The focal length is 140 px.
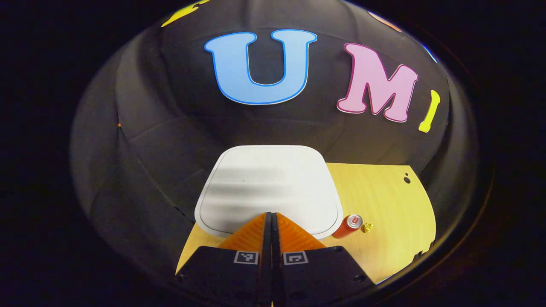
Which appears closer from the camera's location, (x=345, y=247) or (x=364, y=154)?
(x=345, y=247)

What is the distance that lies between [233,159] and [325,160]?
0.513m

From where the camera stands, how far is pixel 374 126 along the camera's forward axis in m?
0.428

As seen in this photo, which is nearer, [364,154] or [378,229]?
[378,229]

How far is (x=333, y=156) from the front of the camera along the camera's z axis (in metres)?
0.611

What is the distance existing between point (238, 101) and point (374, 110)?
48.9 centimetres

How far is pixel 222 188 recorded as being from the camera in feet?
0.641

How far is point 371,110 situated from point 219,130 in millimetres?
606

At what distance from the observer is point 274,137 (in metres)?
0.543

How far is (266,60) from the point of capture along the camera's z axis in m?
0.294

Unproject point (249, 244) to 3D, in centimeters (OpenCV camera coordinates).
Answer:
(-1.8, 7.4, 8.4)

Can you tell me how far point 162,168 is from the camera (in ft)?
1.677

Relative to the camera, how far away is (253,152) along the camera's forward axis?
10.57 inches

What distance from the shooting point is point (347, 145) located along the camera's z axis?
53.9cm

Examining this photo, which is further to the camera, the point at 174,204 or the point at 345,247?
the point at 174,204

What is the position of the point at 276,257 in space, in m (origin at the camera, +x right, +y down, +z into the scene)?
(0.002, 0.076, 0.070)

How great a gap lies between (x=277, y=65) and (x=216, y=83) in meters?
0.205

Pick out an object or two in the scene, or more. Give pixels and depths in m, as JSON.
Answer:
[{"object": "wooden desktop", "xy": [384, 200], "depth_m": 0.441}, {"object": "pop can", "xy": [349, 225], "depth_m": 0.291}]
